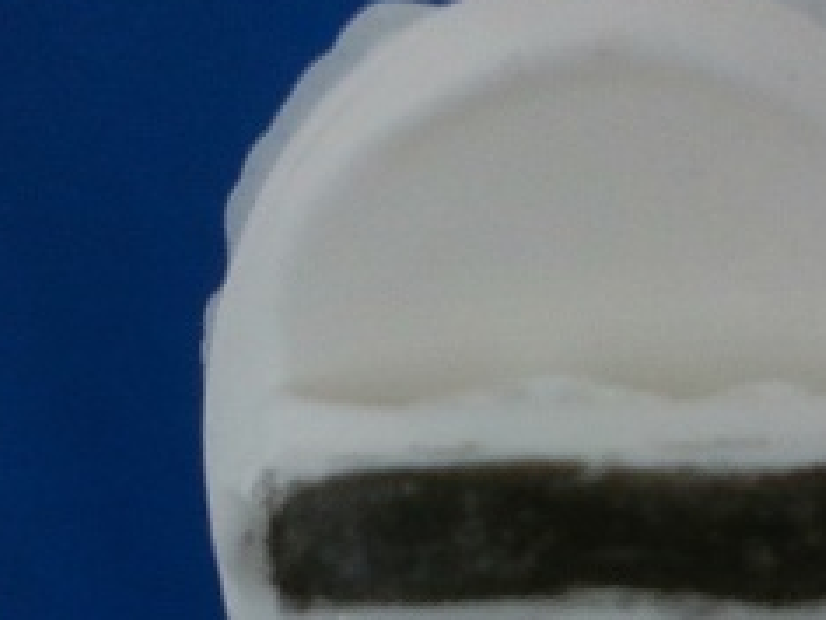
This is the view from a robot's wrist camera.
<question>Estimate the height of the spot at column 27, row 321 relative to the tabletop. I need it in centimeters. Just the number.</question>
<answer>0.0</answer>
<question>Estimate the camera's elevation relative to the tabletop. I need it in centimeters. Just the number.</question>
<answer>17.4</answer>
